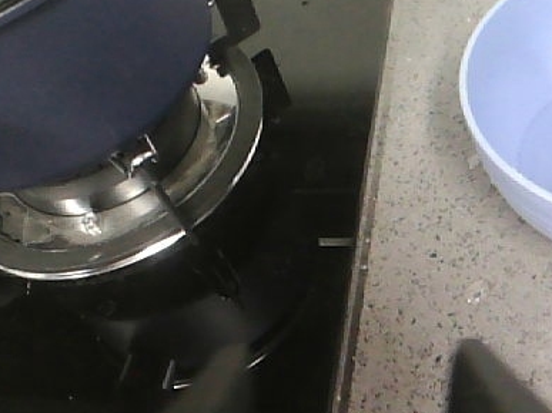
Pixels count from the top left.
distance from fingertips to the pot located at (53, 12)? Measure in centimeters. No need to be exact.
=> 19 cm
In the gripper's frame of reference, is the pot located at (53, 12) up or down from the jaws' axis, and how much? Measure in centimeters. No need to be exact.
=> 5 cm up
